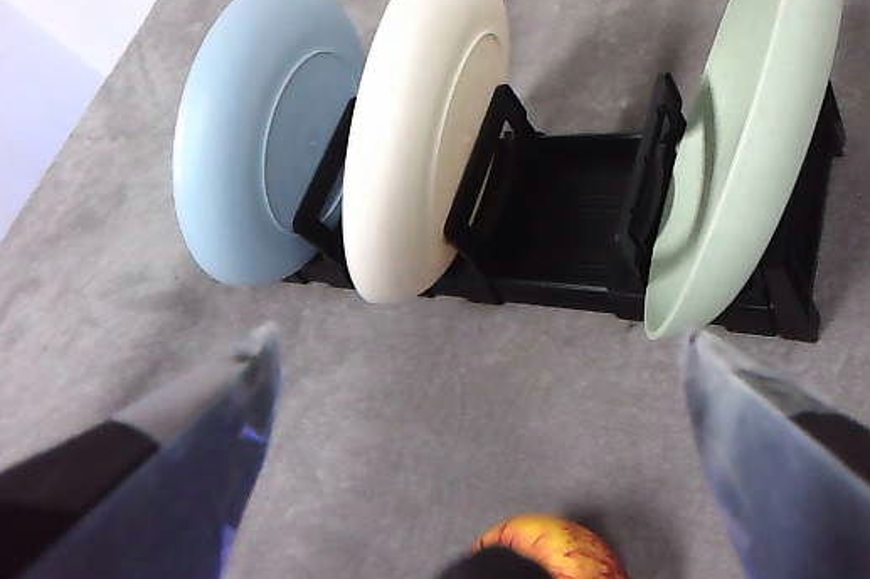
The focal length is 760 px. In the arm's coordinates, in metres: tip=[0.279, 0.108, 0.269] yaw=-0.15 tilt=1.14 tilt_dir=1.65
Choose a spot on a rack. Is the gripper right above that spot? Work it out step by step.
Rack: at (566, 217)
Where the gripper would land: below the image
Offset right in the image ≈ -0.058 m
Offset up in the image ≈ 0.231 m
Image right, in the arm's axes = (cos(yaw), sin(yaw)) = (cos(-0.15), sin(-0.15)) = (0.989, -0.149)
Image up, in the arm's axes = (-sin(yaw), cos(yaw)) = (0.149, 0.989)
Move = offset right × image right + offset up × image up = -0.058 × (0.989, -0.149) + 0.231 × (0.149, 0.989) = (-0.023, 0.237) m
New position = tip + move = (0.279, 0.108) + (-0.023, 0.237) = (0.256, 0.345) m
Distance to move = √((-0.023)² + 0.237²) = 0.238 m
Lined up (within 0.02 m)? 0.238 ≥ 0.02, so no
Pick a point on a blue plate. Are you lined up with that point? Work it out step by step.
Blue plate: at (253, 132)
Where the gripper would land: below the image
Offset right in the image ≈ -0.191 m
Offset up in the image ≈ 0.238 m
Image right, in the arm's axes = (cos(yaw), sin(yaw)) = (cos(-0.15), sin(-0.15)) = (0.989, -0.149)
Image up, in the arm's axes = (-sin(yaw), cos(yaw)) = (0.149, 0.989)
Move = offset right × image right + offset up × image up = -0.191 × (0.989, -0.149) + 0.238 × (0.149, 0.989) = (-0.153, 0.264) m
New position = tip + move = (0.279, 0.108) + (-0.153, 0.264) = (0.126, 0.372) m
Distance to move = √((-0.153)² + 0.264²) = 0.305 m
Lined up (within 0.02 m)? 0.305 ≥ 0.02, so no
